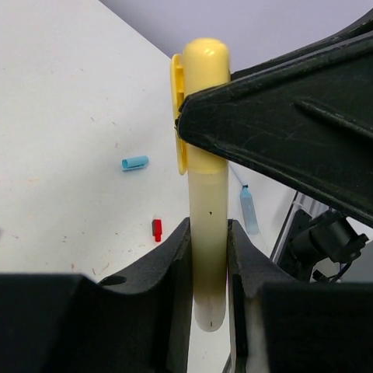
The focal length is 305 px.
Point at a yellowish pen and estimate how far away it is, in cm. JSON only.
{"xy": [209, 207], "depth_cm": 11.2}
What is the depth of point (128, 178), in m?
0.501
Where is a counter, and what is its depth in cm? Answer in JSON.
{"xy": [47, 117], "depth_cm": 48.5}
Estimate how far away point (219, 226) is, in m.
0.118
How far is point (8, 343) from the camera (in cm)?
3.0
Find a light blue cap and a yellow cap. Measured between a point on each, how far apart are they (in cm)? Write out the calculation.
Light blue cap: at (134, 162), depth ≈ 49.9 cm
Yellow cap: at (204, 63), depth ≈ 9.2 cm
Difference across the image ≈ 14.2 cm
Depth difference = 49.9 - 9.2 = 40.7 cm
Total distance = √(difference across the image² + depth difference²) = √(14.2² + 40.7²) = 43.1 cm
